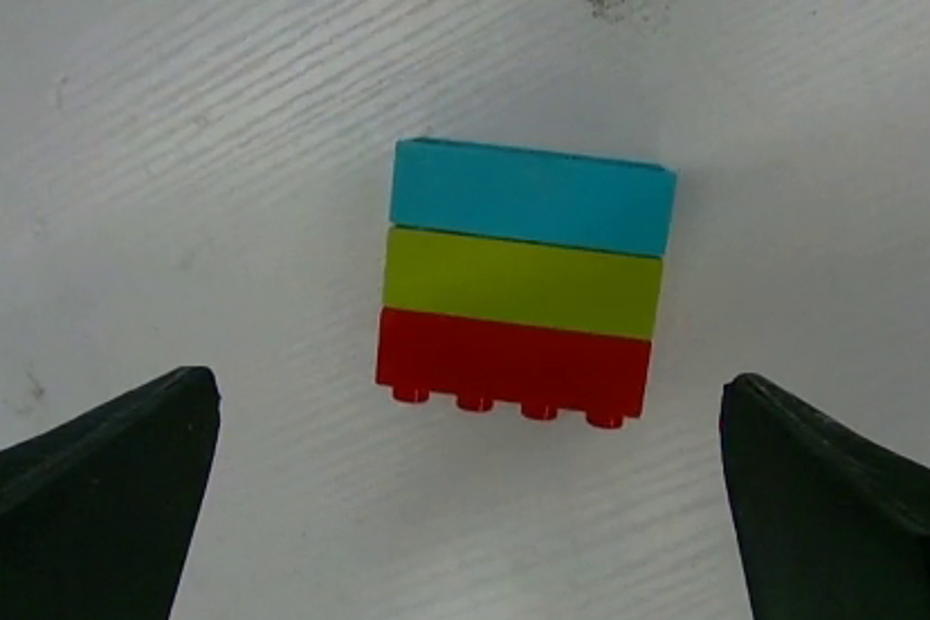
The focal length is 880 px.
**Give the lateral move that would center the gripper on the red lego at 551,371. Reply in plain English.**
The left/right displacement of the red lego at 551,371 relative to the tool tip is 1.9 centimetres to the right.

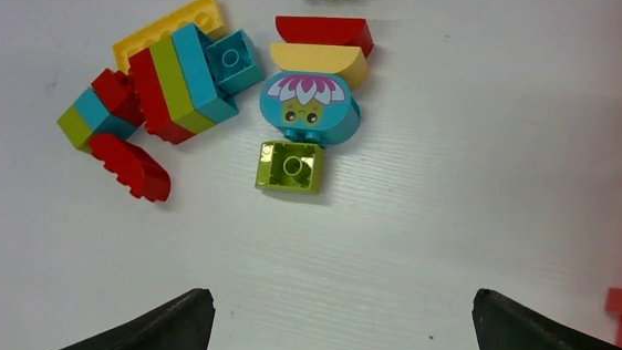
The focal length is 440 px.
**Give the lateral move that would center the gripper on the yellow curved brick at 345,62. Reply in plain English.**
The left/right displacement of the yellow curved brick at 345,62 relative to the tool tip is 0.2 centimetres to the right.

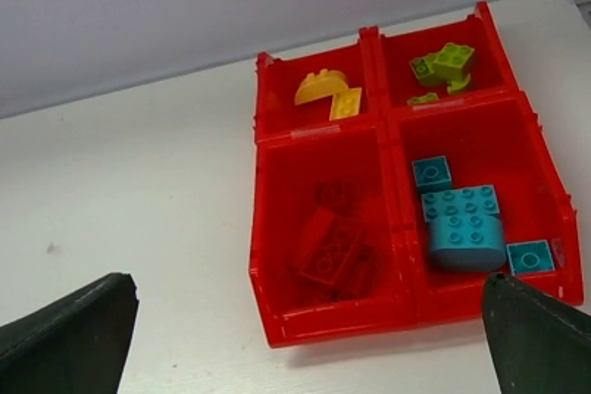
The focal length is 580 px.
**Give the lateral move that would center the gripper on the red tray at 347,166. Reply in plain English.**
The left/right displacement of the red tray relative to the tool tip is 3.7 centimetres to the right.

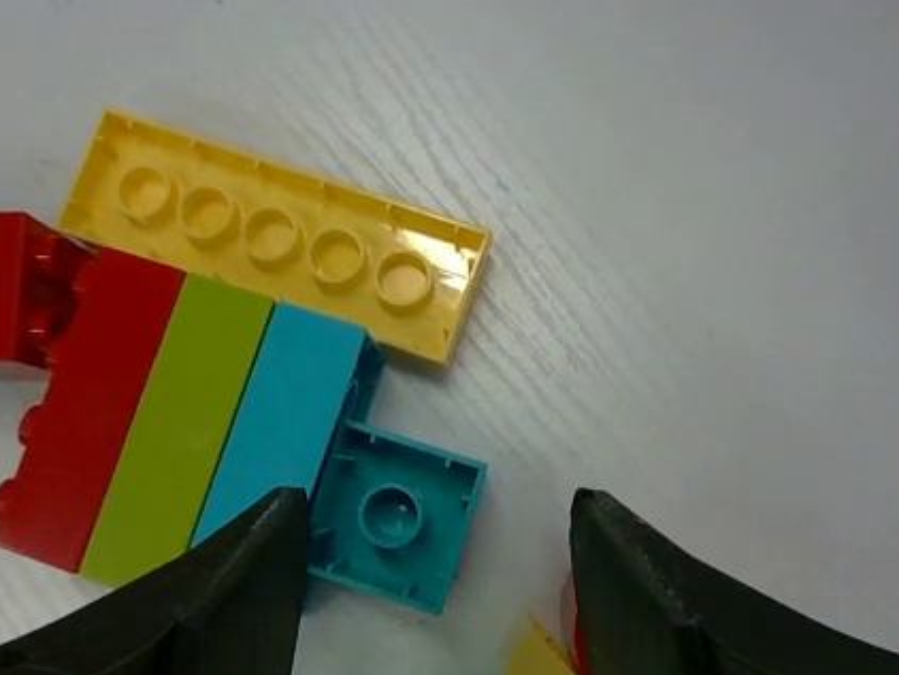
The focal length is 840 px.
**Give the lateral move that would center the gripper on the lime green lego at 190,403. Reply in plain English.**
The left/right displacement of the lime green lego at 190,403 relative to the tool tip is 4.7 centimetres to the left.

